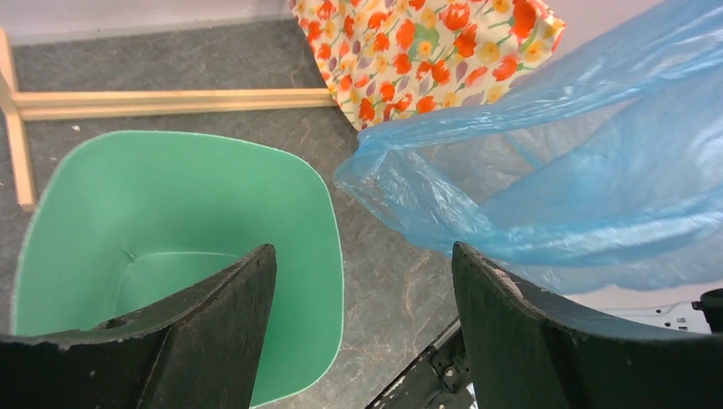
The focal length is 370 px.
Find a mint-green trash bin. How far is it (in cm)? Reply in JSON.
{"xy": [164, 202], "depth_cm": 39.2}
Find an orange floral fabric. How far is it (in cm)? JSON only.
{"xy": [415, 55], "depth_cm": 56.1}
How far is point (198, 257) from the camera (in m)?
0.511
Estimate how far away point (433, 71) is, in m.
0.548
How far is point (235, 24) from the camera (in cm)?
71.9
